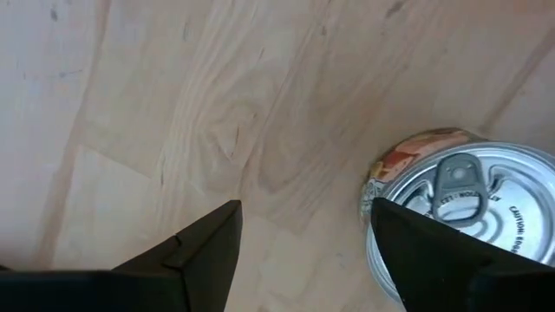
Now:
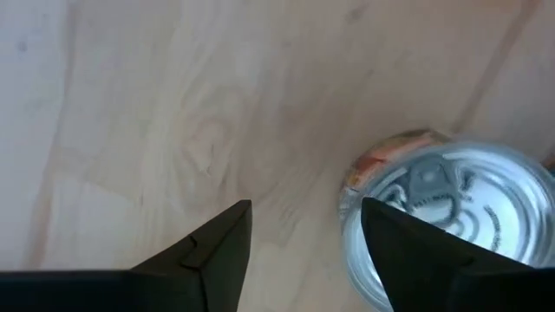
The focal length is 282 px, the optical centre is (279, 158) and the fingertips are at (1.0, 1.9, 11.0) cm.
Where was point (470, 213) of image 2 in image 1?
[495, 213]
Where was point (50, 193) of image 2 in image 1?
[70, 167]
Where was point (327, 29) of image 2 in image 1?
[367, 22]
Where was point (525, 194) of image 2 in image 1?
[551, 197]
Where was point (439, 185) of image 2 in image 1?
[468, 183]
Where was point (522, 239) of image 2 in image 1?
[545, 240]
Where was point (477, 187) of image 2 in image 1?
[505, 187]
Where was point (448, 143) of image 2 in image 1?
[480, 142]
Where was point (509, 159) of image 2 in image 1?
[539, 161]
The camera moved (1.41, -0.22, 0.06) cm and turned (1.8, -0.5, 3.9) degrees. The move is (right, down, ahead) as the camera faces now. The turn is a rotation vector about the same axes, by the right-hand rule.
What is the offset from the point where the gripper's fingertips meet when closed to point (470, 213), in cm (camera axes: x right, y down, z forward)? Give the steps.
Same point in image 1: (495, 213)
Lens distortion: small
With the camera's turn undone = (495, 213) rotated by (-1.8, 0.5, -3.9) degrees = (504, 208)
Parallax in x = 504 - 470 = 34 px
Pixels from centre = 504 - 279 = 225 px
Depth = (focal length * move right - pixels from centre * move ahead) / parallax = (282 * 1.41 - 225 * 0.06) / 34 = (397.62 - 13.5) / 34 = 384.12 / 34 = 11.3 cm
Right of the camera = (x - centre x) * depth / focal length = (470 - 279) * 11.3 / 282 = 7.7 cm
Down from the camera = (y - centre y) * depth / focal length = (213 - 158) * 11.3 / 282 = 2.2 cm
From the fingertips = (right, down, depth) - fingertips = (7.7, 2.2, 11.3) - (1.0, 1.9, 11.0) = (6.7, 0.3, 0.3) cm
Between the fingers? no
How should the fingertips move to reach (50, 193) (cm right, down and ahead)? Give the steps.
Same point in image 1: (70, 167)
Lens distortion: small
With the camera's turn undone = (70, 167) rotated by (-1.8, 0.5, -3.9) degrees = (75, 190)
Parallax in x = 75 - 50 = 25 px
Pixels from centre = 75 - 279 = -204 px
Depth = (focal length * move right - pixels from centre * move ahead) / parallax = (282 * 1.41 - (-204) * 0.06) / 25 = (397.62 - (-12.24)) / 25 = 409.86 / 25 = 16.4 cm
Right of the camera ≈ -13.5 cm
Down from the camera ≈ 2.1 cm
From the fingertips = (right, down, depth) - fingertips = (-13.5, 2.1, 16.4) - (1.0, 1.9, 11.0) = (-14.5, 0.2, 5.4) cm
Between the fingers? no
